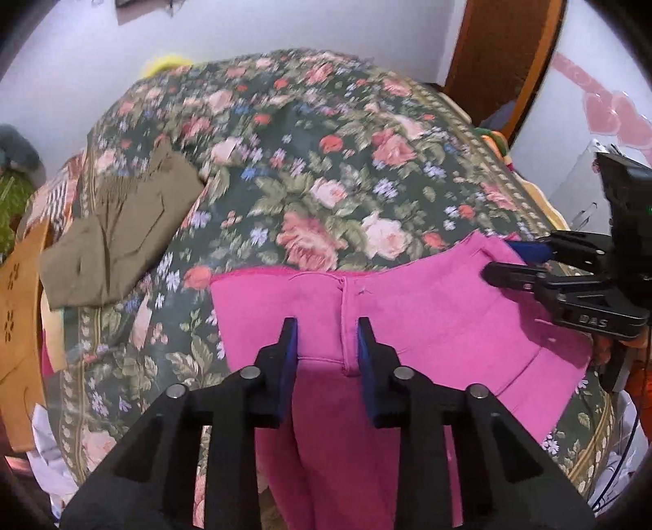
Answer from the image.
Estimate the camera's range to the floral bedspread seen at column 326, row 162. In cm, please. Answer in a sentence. From where the picture was taken, the floral bedspread seen at column 326, row 162 is about 25.1 cm away.
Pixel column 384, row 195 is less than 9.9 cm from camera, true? No
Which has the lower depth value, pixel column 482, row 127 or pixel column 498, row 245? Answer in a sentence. Weighing pixel column 482, row 127 against pixel column 498, row 245 for camera distance, the nearer is pixel column 498, row 245.
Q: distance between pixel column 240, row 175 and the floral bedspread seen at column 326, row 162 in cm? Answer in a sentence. Pixel column 240, row 175 and the floral bedspread seen at column 326, row 162 sit about 9.1 cm from each other.
